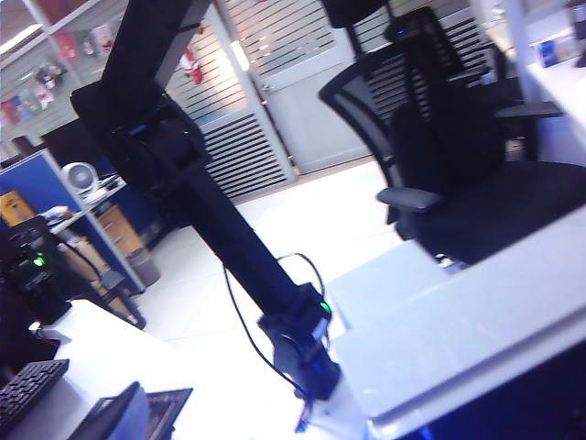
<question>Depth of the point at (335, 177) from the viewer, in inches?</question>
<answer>135.5</answer>
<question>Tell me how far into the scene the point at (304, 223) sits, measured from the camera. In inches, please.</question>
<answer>115.4</answer>
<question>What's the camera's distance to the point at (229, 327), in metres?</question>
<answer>2.135</answer>
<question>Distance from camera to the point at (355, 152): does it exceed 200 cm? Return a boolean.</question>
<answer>true</answer>
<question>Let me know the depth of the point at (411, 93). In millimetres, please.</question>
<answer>1537</answer>
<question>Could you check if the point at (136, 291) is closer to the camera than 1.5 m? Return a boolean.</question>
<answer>false</answer>
